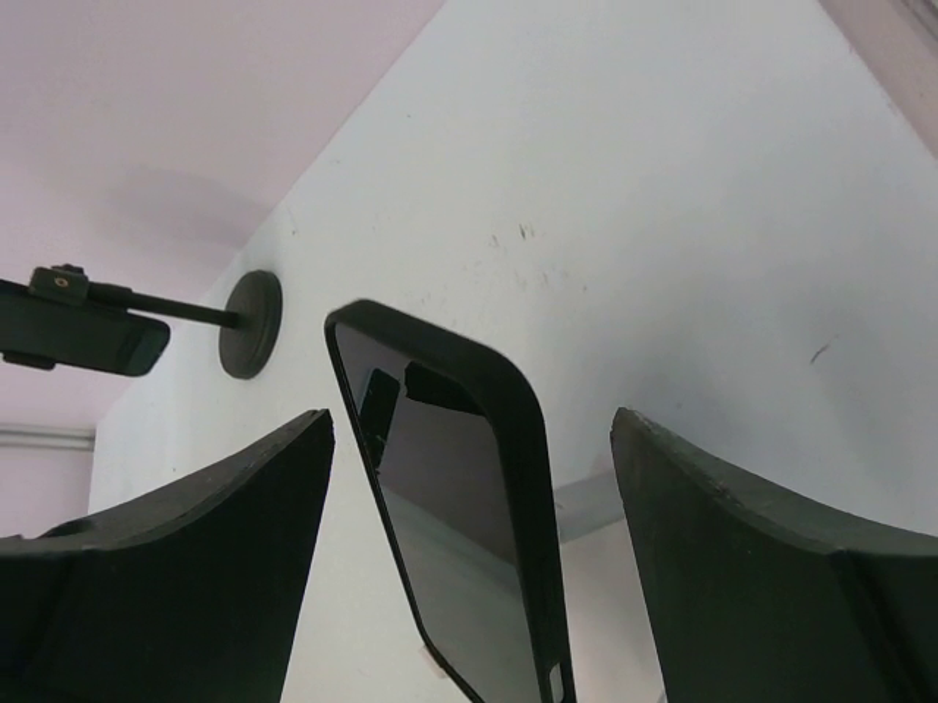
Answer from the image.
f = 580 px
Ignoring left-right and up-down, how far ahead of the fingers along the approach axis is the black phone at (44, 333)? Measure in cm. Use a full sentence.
Counting only the direction the gripper points, the black phone at (44, 333) is ahead of the jaw tips by 21.0 cm.

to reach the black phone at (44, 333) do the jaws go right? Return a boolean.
false

